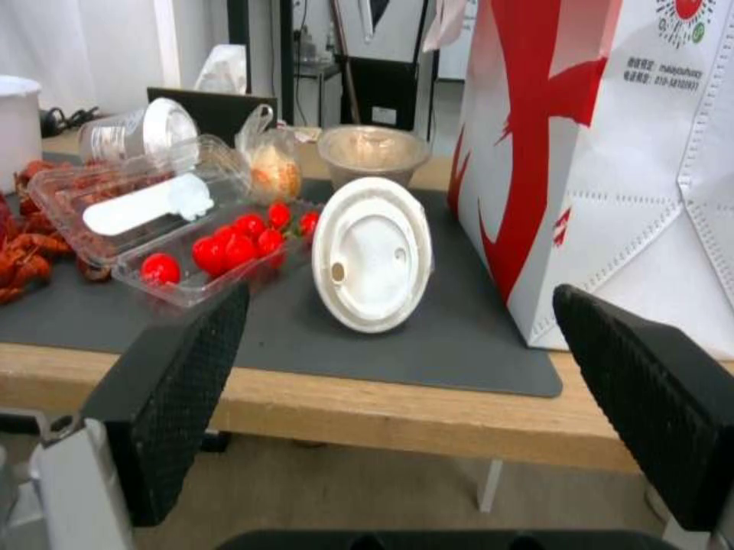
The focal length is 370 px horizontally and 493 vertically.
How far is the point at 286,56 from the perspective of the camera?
1.349 m

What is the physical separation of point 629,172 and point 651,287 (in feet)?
0.236

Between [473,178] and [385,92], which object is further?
[385,92]

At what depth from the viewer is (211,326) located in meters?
0.103

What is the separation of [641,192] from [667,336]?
0.198 m

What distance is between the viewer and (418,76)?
8.267 feet

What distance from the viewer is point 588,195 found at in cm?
23.9

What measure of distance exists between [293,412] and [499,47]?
0.283 metres

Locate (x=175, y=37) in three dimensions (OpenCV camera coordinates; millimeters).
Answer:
(-410, -379, 774)

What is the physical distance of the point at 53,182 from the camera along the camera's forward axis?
339mm

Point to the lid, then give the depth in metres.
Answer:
(371, 253), 0.290 metres

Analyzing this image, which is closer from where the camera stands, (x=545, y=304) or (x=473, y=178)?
(x=545, y=304)

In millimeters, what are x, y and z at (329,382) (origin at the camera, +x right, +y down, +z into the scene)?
(-28, 56, 262)

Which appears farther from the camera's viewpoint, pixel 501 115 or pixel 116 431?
pixel 501 115

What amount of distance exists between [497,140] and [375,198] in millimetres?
125

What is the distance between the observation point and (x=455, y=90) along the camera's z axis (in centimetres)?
251.3

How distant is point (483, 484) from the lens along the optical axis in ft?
3.888

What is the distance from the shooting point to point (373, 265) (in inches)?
11.46
